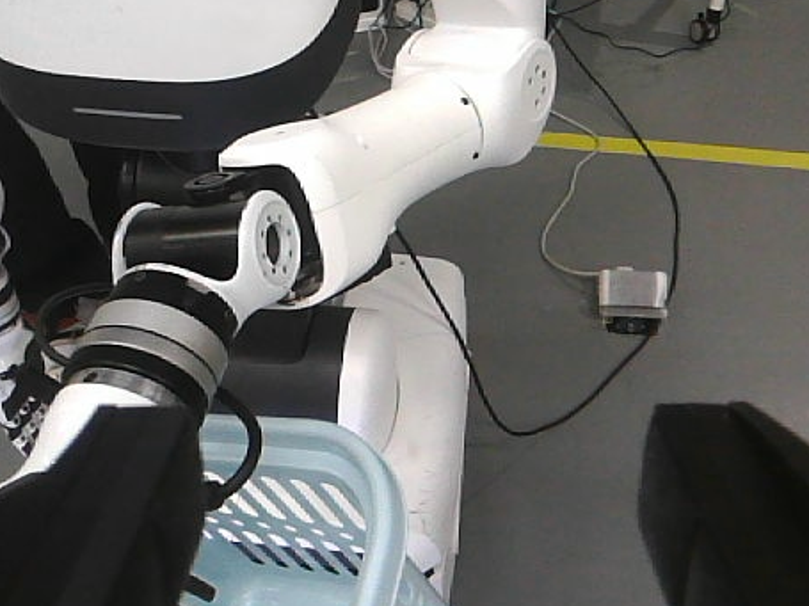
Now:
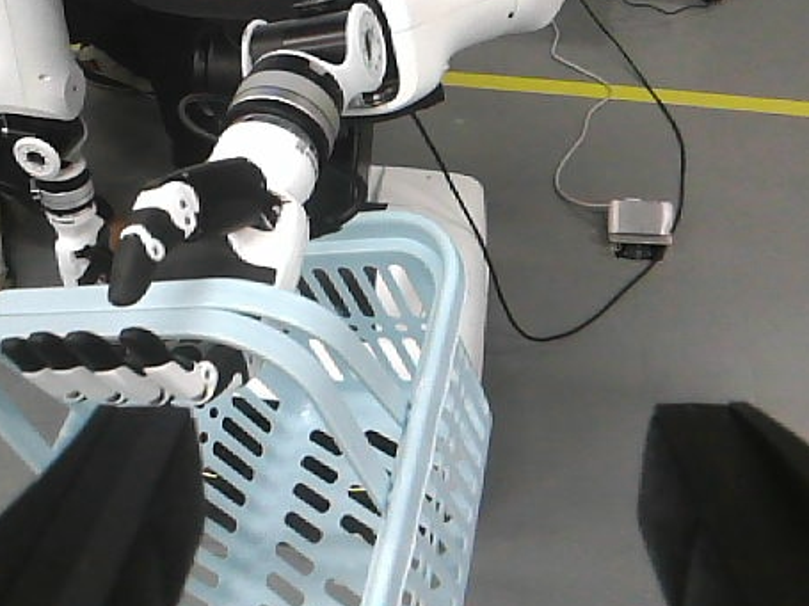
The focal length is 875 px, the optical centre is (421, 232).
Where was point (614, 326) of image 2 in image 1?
[606, 412]
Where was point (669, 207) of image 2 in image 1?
[663, 276]
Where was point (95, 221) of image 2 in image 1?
[21, 337]
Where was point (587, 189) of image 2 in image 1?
[576, 254]
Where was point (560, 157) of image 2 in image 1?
[547, 217]
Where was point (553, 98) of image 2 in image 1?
[539, 151]
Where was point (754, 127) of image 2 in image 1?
[751, 182]
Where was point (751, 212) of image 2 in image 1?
[749, 278]
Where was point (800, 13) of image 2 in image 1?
[795, 55]
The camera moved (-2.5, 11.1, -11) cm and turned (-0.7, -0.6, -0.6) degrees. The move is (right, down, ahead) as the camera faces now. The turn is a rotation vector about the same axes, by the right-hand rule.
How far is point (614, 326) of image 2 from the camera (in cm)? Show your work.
Match in image 1: (606, 412)
Lens distortion: small
Without the rotation = (606, 412) rotated by (0.7, 0.6, 0.6) degrees = (613, 403)
Parallax in y = 403 − 326 = 77 px
Pixels from centre = 403 − 232 = 171 px
Depth = (focal length × move down − pixels from centre × move ahead) ÷ parallax = (875 × 11.1 − 171 × (-11)) ÷ 77 = (9712.5 − (-1881)) ÷ 77 = 11593.5 ÷ 77 = 150.6 cm
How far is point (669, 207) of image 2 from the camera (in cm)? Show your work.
Match in image 1: (663, 276)
Lens distortion: small
Without the rotation = (663, 276) rotated by (0.7, 0.6, 0.6) degrees = (672, 268)
Parallax in y = 268 − 207 = 61 px
Pixels from centre = 268 − 232 = 36 px
Depth = (focal length × move down − pixels from centre × move ahead) ÷ parallax = (875 × 11.1 − 36 × (-11)) ÷ 61 = (9712.5 − (-396)) ÷ 61 = 10108.5 ÷ 61 = 165.7 cm
